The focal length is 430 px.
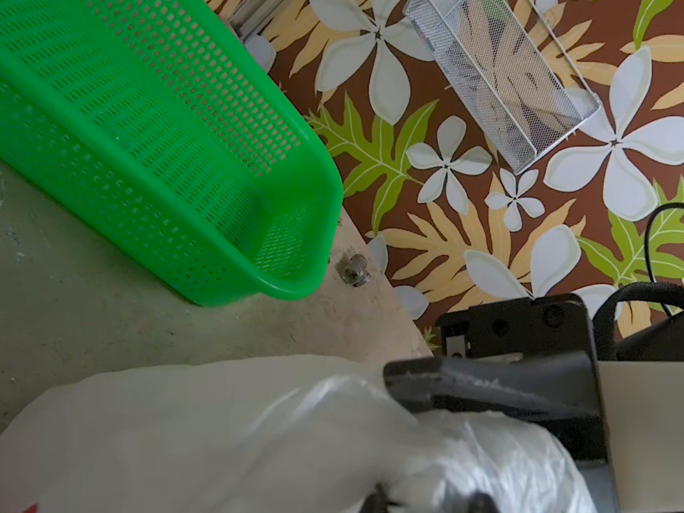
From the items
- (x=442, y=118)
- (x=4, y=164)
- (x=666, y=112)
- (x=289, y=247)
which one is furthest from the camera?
(x=442, y=118)

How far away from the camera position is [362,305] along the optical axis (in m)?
0.641

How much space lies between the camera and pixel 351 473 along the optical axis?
9.6 centimetres

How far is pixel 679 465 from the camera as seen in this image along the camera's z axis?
12.1 centimetres

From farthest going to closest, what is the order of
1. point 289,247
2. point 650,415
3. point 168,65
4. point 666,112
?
point 666,112 > point 168,65 > point 289,247 > point 650,415

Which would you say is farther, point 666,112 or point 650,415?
point 666,112

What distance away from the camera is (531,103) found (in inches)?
25.57

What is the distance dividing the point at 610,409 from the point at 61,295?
35.2cm

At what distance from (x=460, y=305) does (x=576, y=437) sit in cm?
65.8

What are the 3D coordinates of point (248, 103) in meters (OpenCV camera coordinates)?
(-0.098, -0.161, 0.535)

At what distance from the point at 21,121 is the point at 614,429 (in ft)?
1.232

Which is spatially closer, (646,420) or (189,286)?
(646,420)

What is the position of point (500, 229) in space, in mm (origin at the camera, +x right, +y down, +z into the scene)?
(275, -44, 711)

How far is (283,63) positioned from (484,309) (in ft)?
2.517

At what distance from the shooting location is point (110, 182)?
1.116ft

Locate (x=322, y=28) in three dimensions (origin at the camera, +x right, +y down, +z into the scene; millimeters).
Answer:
(-24, -367, 790)

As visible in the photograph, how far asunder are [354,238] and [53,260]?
1.433ft

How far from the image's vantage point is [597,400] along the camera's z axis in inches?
5.27

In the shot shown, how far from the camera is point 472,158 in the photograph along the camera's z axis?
709 mm

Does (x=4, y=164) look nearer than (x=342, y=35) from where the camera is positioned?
Yes

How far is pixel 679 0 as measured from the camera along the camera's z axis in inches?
21.08

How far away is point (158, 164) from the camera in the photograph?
47.4 cm

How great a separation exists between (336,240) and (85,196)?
0.365m
